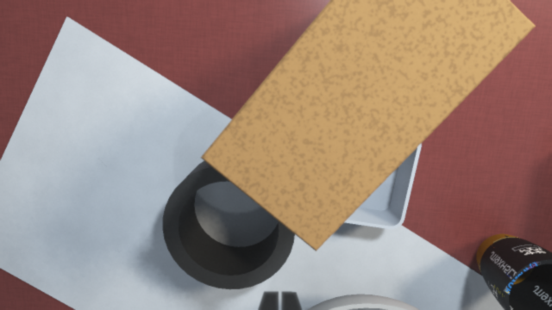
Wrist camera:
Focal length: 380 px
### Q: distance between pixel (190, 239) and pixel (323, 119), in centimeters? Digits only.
20.5

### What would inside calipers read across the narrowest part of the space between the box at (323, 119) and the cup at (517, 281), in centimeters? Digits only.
16.0

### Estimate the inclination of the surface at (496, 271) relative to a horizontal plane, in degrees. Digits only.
86

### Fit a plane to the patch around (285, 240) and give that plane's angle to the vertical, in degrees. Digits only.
90

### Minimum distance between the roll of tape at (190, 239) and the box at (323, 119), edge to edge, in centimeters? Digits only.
2.3

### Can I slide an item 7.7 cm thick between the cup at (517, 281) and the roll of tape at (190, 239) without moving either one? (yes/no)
Yes.

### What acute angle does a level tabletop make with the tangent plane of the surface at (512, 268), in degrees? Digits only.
89

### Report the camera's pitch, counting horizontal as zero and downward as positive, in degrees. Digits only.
77

